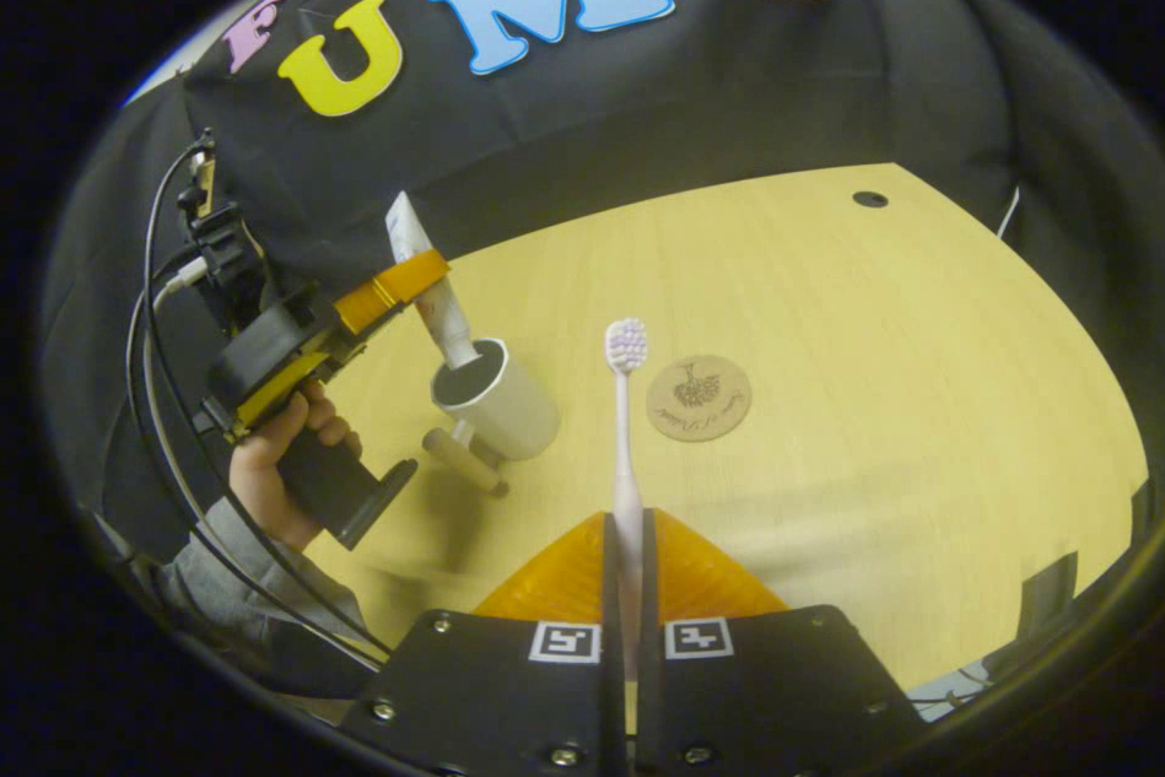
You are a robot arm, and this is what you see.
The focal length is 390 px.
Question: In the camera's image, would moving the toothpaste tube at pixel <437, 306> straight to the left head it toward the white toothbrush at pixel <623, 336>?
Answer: No.

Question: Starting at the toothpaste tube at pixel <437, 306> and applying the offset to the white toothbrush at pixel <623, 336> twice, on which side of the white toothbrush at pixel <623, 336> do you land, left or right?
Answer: Right.

